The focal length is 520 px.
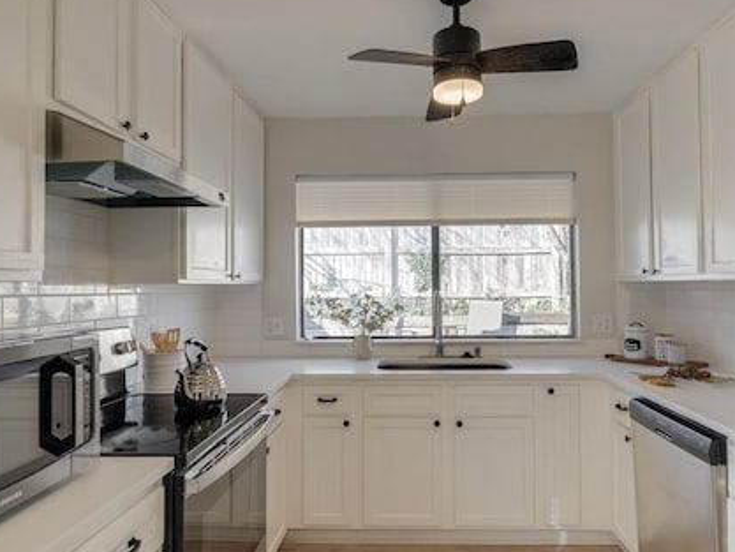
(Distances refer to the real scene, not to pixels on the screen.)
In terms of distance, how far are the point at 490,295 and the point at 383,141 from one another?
1.22 m

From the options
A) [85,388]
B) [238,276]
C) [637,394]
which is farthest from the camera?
[238,276]

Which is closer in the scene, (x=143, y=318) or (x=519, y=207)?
(x=143, y=318)

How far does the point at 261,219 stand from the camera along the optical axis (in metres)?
3.39

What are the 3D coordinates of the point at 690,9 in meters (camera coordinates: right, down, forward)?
(1.28, -1.05, 2.01)

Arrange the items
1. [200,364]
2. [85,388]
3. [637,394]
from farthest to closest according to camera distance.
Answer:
[637,394]
[200,364]
[85,388]

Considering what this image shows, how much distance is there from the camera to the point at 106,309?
88.6 inches

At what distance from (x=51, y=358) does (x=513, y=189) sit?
109 inches

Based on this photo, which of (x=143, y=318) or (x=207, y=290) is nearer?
(x=143, y=318)

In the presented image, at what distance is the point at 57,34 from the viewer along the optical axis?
1.47 m

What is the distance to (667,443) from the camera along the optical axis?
199cm

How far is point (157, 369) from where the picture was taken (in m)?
2.25

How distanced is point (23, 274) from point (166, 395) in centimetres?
101

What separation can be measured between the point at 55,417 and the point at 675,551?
85.2 inches

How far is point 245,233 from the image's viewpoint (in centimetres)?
306

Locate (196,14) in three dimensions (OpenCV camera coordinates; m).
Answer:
(-0.68, -1.04, 2.14)

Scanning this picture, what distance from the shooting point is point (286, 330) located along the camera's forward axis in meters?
3.44

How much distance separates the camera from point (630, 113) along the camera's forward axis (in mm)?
2966

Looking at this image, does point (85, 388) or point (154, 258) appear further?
point (154, 258)

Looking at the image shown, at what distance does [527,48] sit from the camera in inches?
74.0

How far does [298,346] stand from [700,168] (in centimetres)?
244

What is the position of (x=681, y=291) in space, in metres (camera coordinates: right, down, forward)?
(1.85, 0.09, 2.98)

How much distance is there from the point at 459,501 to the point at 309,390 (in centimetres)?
98
